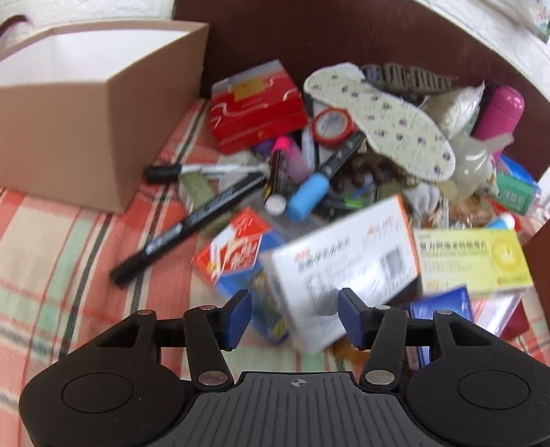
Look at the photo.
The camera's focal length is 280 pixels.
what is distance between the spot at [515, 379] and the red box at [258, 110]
Roughly 0.290 m.
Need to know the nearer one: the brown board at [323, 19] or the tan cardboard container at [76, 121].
The tan cardboard container.
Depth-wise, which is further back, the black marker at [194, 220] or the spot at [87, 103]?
The black marker at [194, 220].
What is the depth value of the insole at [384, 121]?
Roughly 0.280 m.
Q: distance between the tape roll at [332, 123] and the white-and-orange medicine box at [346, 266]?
Roughly 0.186 m.
